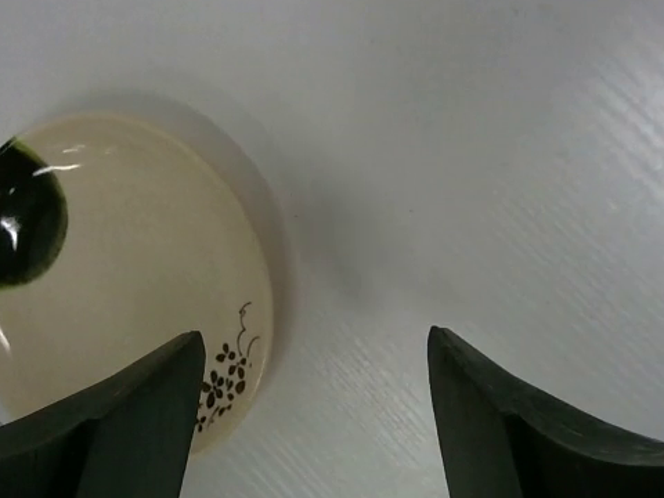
Measure the straight-line distance from the surface at (515, 241) to the surface at (627, 240).
around 3.6cm
From the surface at (122, 26), how far is the surface at (372, 136)?
around 11.1cm
depth of the surface at (159, 423) relative to the surface at (42, 441), how much more
around 3.6cm
what is distance of the surface at (515, 241) to the camera
around 19.1cm
Along the viewing direction, how far away is the surface at (314, 152)?
around 20.8cm
From where this photo was taken, how far away is the surface at (372, 136)?
around 20.1cm
Which is at less depth: the surface at (122, 26) or the surface at (627, 240)?
the surface at (627, 240)
